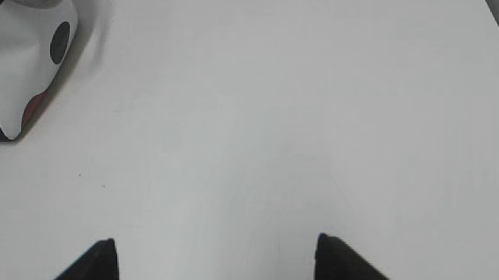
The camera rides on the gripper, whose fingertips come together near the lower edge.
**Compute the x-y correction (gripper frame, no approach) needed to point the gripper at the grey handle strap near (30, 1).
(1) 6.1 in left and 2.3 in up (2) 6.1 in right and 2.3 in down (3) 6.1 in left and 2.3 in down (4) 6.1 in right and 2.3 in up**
(1) 6.1 in left and 2.3 in up

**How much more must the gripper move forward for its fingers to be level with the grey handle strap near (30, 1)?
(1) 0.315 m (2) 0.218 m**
(1) 0.315 m

